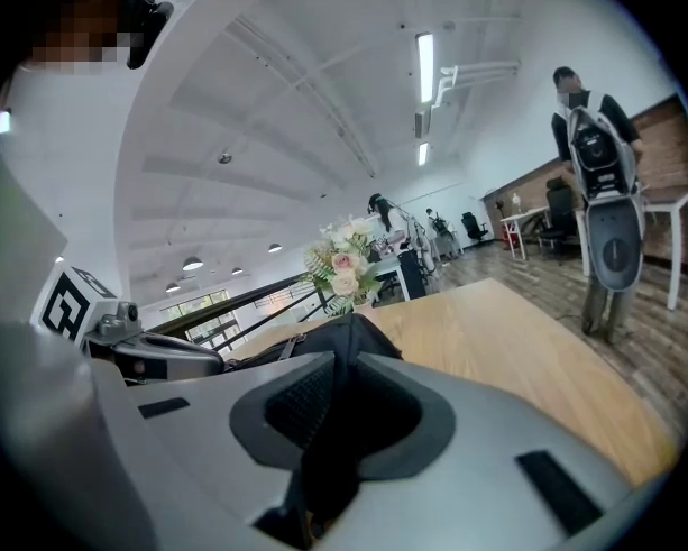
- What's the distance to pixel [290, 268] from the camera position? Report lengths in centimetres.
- Close to 619.4 cm.
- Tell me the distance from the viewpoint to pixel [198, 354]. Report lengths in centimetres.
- About 12.7 cm from the camera.
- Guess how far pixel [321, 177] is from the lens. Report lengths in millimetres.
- 4581 mm from the camera.
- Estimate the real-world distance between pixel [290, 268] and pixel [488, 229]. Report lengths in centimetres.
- 686.9 cm
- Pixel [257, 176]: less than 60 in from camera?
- nope
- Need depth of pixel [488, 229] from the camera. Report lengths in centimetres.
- Its depth is about 408.7 cm.
